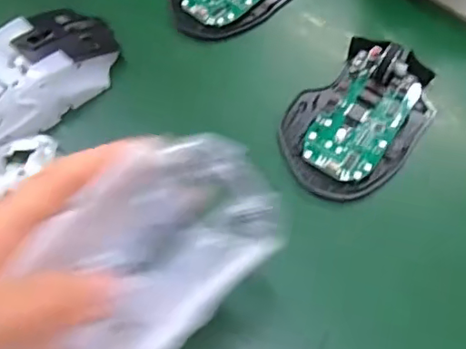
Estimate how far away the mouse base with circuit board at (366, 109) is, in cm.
33.9
